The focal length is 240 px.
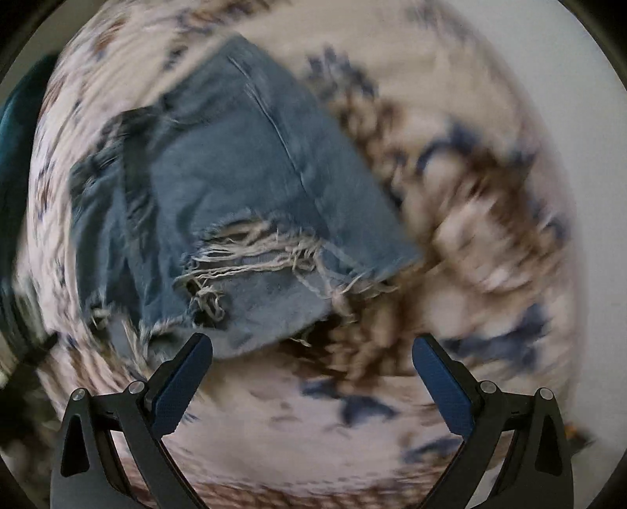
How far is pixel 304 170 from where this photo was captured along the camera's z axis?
0.547 feet

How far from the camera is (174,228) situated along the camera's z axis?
190 mm

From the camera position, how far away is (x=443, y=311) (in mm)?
165

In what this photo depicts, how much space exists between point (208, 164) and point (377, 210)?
13.9 cm

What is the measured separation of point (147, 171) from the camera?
0.636ft

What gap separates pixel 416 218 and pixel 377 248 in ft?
0.121

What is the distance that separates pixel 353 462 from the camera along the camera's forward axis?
189 millimetres

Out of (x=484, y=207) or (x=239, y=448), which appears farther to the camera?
(x=239, y=448)

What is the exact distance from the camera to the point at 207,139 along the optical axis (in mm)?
175

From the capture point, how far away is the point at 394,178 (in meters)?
0.160

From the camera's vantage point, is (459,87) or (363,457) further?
(363,457)

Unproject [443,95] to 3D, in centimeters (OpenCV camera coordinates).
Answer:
(11.0, -14.3, 14.3)

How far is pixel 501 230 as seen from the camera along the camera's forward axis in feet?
0.489

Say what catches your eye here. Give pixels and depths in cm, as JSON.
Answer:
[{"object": "floral bedcover", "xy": [490, 235], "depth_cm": 15.1}, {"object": "jeans", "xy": [243, 176], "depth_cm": 17.0}]

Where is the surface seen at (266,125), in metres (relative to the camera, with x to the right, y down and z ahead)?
(-0.037, -0.112, 0.167)

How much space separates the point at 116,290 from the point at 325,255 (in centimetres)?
23.9

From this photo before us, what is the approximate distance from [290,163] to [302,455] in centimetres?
27.7
